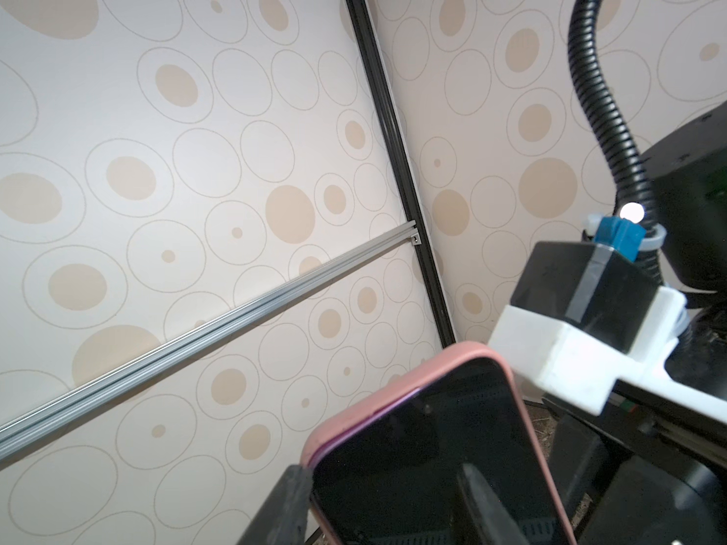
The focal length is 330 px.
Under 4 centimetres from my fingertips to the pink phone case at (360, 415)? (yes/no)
Yes.

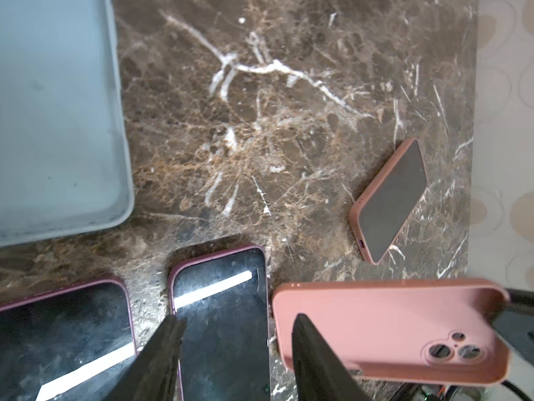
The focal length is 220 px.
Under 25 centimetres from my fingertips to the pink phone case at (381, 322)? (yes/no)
Yes.

